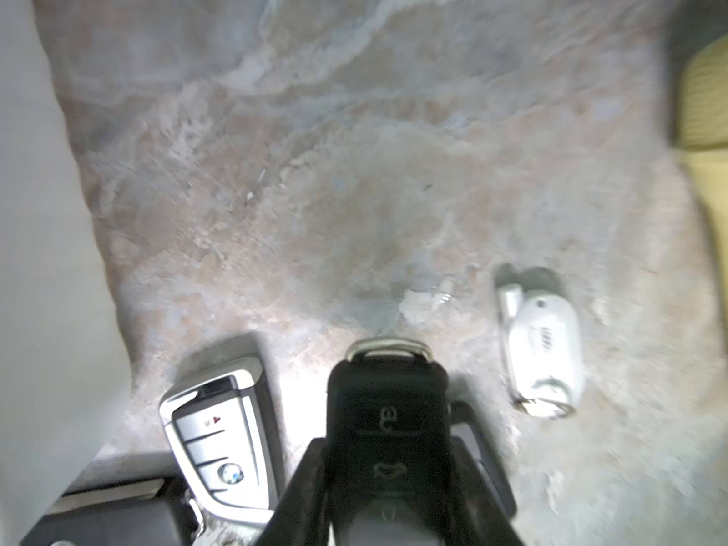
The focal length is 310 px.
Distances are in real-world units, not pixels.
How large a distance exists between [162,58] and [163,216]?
0.050m

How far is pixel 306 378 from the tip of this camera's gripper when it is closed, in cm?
5.0

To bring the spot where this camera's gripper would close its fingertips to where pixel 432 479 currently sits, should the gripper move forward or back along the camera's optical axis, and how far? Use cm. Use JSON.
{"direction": "back", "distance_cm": 2.1}

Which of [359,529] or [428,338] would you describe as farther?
[428,338]

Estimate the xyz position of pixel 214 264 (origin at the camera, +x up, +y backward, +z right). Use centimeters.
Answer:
(0.3, -12.2, -5.7)

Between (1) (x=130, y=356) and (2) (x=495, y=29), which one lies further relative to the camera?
(1) (x=130, y=356)

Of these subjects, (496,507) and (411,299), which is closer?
(496,507)

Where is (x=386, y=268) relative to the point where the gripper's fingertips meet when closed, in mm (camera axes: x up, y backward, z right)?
(53, -30, 3)

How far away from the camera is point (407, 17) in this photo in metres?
0.108

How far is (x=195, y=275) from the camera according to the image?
0.122 m

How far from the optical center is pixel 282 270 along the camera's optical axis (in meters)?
0.123

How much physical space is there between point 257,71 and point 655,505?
27.2 centimetres

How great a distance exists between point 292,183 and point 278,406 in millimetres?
88

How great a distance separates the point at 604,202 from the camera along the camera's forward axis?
12.0 cm

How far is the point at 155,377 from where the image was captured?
13.2 centimetres

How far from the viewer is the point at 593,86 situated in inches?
4.40

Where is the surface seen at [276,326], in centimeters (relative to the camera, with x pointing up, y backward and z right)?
(-2.0, -12.8, -3.5)

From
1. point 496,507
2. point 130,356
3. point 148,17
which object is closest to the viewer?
point 496,507

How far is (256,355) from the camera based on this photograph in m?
0.129

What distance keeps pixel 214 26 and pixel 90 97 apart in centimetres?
4.7

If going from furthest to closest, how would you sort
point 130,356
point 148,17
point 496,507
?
point 130,356, point 148,17, point 496,507

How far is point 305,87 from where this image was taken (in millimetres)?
112

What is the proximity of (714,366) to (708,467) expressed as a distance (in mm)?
57

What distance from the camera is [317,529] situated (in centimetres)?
7.1

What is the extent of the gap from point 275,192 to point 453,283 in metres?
0.078

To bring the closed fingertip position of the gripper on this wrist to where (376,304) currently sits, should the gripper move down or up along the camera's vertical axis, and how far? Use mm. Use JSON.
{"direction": "up", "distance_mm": 39}

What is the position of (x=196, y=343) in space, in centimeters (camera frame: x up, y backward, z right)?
(-2.7, -12.8, -6.7)
